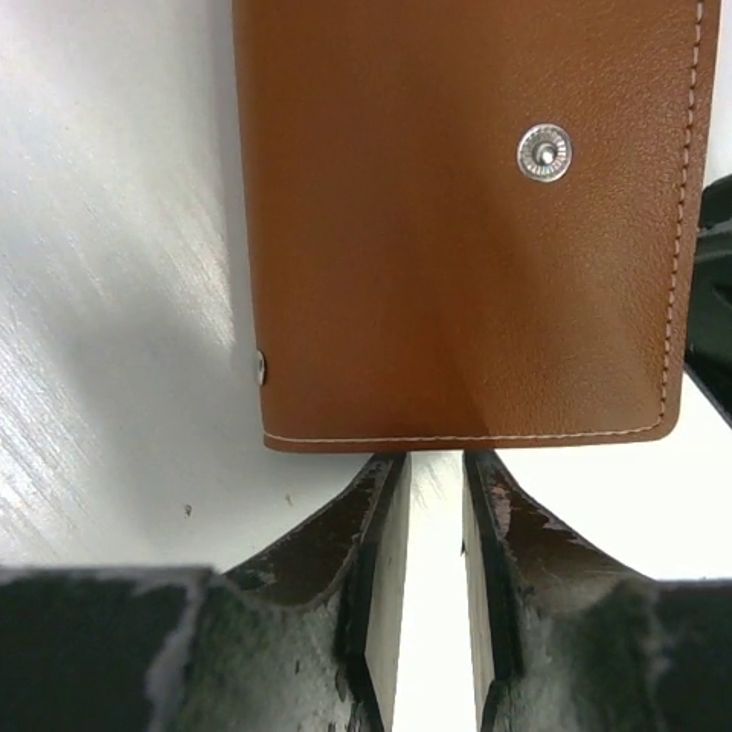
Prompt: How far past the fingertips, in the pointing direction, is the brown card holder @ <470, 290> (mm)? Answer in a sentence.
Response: The brown card holder @ <470, 290> lies ahead of the gripper tips, along the gripper axis, by 5 millimeters.

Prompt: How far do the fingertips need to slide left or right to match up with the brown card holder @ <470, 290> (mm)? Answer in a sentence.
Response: To line the gripper up with the brown card holder @ <470, 290>, it needs to move 7 millimeters right.

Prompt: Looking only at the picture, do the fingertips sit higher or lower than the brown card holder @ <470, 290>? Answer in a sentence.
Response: The fingertips are lower in the picture.

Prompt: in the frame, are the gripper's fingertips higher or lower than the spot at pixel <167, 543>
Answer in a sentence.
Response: In the frame, the gripper's fingertips appear higher than the spot at pixel <167, 543>.

